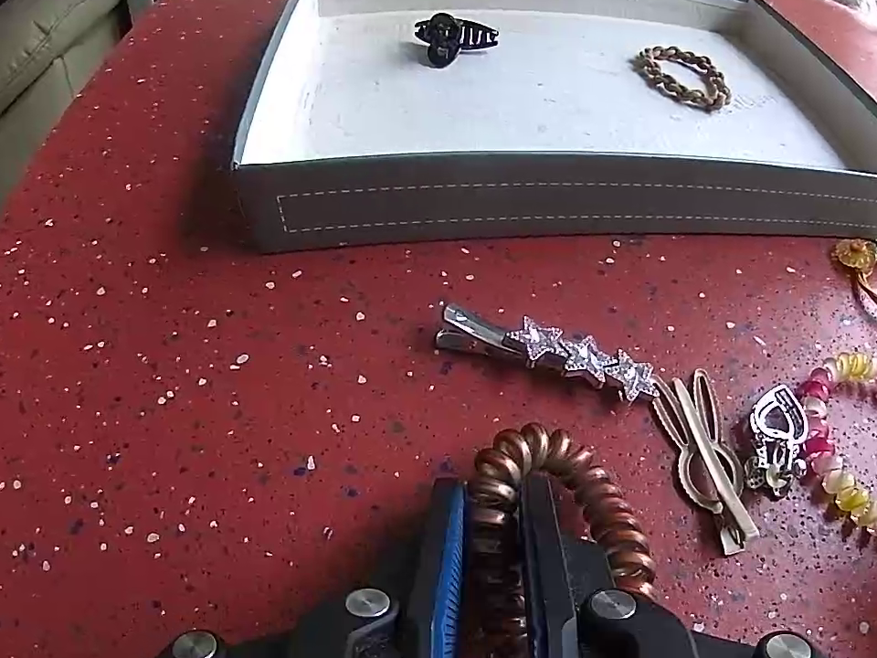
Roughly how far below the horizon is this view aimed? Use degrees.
54

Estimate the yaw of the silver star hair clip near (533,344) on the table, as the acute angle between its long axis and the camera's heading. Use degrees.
70

